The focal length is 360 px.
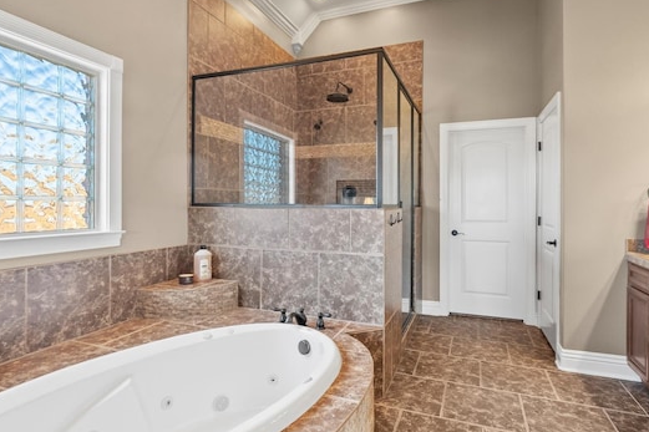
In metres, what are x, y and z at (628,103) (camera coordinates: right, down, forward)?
(2.09, -0.77, 2.43)

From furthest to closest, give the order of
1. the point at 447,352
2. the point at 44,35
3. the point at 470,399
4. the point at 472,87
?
1. the point at 472,87
2. the point at 447,352
3. the point at 470,399
4. the point at 44,35

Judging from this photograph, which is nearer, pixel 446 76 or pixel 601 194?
pixel 601 194

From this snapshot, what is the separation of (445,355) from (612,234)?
1.50 m

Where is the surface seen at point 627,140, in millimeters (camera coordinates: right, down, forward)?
(2090, -525, 2441)

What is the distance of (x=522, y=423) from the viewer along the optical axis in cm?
200

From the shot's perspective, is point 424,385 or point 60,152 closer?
point 60,152

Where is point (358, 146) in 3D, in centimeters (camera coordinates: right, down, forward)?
(28, -57, 296)

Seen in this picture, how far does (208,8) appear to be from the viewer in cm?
296

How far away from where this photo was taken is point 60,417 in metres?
1.47

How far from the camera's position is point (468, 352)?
295cm

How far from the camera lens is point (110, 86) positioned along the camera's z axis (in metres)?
2.19

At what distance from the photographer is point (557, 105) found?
9.04 feet

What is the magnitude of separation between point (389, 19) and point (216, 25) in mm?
2003

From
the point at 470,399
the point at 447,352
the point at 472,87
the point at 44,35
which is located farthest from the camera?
the point at 472,87

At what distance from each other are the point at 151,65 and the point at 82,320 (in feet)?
5.49

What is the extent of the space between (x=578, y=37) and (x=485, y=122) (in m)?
1.19

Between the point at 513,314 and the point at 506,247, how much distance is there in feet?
2.31

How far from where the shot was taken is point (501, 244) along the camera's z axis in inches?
148

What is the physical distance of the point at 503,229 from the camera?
3.73 m

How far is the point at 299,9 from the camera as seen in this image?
4.00 meters

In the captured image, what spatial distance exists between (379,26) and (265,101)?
1894 mm

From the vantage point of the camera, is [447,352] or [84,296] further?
[447,352]
